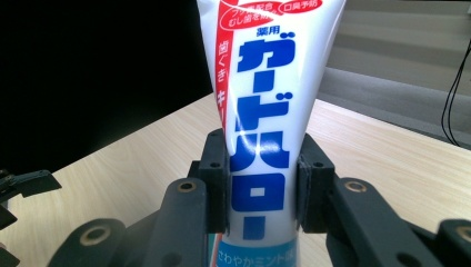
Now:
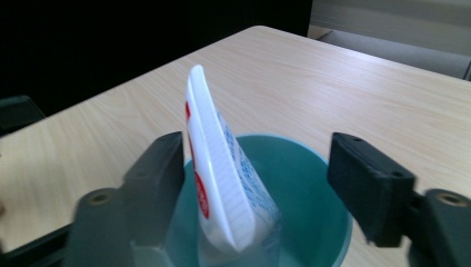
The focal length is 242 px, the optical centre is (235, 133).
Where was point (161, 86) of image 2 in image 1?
[160, 139]
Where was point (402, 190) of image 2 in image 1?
on the gripper
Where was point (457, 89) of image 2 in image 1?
[419, 144]
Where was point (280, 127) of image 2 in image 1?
hidden
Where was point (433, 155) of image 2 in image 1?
[398, 210]
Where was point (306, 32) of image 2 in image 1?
hidden
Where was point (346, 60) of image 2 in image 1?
[325, 114]
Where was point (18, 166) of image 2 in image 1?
[28, 222]
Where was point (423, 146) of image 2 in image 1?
[390, 201]
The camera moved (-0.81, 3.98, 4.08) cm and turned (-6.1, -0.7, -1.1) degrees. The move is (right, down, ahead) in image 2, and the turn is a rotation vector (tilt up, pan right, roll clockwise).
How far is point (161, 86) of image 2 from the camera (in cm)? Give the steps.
Same point in image 1: (160, 139)
Lens distortion: small
Corrected for the turn = (160, 139) rotated by (6.1, 0.7, 1.1) degrees = (163, 112)
Parallax in y = 112 - 86 = 26 px
Pixels from centre = 112 - 133 = -21 px
Depth = (focal length * move down - pixels from centre * move ahead) / parallax = (242 * 3.98 - (-21) * 4.08) / 26 = (963.16 - (-85.68)) / 26 = 1048.84 / 26 = 40.3 cm
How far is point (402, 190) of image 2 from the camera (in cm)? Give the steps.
Same point in image 1: it moves with the camera, so can't triangulate
Depth by eye: about 6.4 cm
